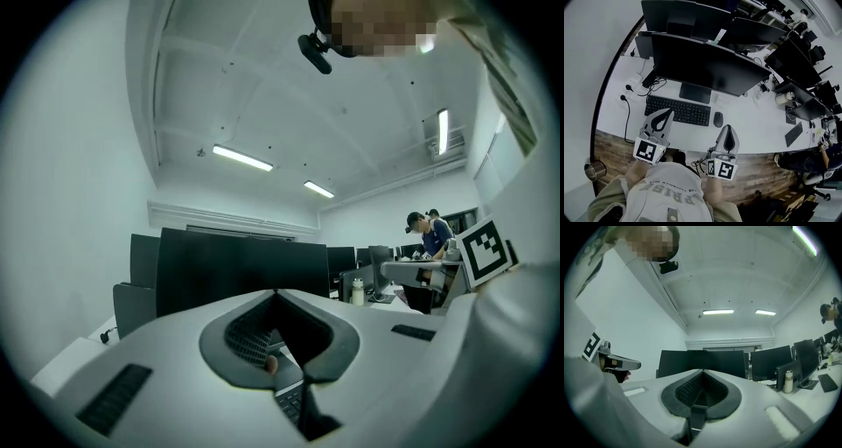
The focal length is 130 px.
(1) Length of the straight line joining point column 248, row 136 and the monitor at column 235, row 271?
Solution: 2.86 m
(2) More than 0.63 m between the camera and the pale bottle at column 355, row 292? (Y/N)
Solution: Y
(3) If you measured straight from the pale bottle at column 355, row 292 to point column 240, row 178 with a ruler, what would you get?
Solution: 3.71 m
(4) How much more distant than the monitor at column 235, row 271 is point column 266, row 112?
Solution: 1.61 m
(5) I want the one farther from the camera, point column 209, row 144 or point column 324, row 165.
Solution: point column 324, row 165
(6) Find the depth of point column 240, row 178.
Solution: 3.60 m
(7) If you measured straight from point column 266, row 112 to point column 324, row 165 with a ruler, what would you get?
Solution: 2.00 m
